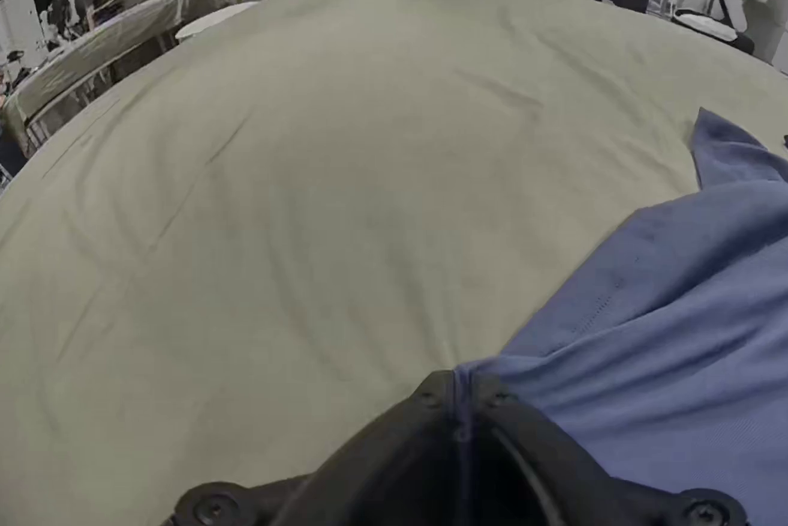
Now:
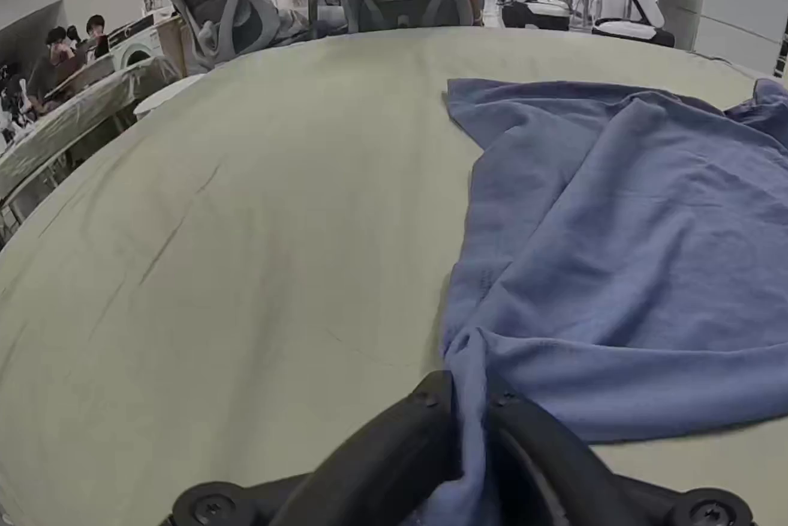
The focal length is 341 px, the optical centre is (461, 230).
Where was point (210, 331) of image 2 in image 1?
[201, 386]
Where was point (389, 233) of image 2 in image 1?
[457, 285]
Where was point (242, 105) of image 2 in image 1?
[287, 45]
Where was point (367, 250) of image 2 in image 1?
[423, 307]
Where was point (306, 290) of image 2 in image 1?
[332, 358]
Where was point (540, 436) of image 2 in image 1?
on the gripper
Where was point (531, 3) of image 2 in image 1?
out of view
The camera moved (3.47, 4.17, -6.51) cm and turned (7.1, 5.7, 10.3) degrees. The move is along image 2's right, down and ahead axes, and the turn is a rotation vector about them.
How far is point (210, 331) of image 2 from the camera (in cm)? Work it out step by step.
Match in image 1: (201, 386)
Lens distortion: too large to triangulate
Depth ≈ 15.2 cm
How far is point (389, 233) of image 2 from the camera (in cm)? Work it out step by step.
Match in image 1: (457, 285)
Lens distortion: small
Without the rotation = (457, 285) rotated by (-7.1, -5.7, -10.3) degrees = (437, 333)
Parallax in y = 333 − 233 = 100 px
Pixels from centre = 333 − 230 = 103 px
Depth = (focal length × move down − pixels from centre × move ahead) / parallax = (341 × 4.17 − 103 × (-6.51)) / 100 = (1421.97 − (-670.53)) / 100 = 2092.5 / 100 = 20.9 cm
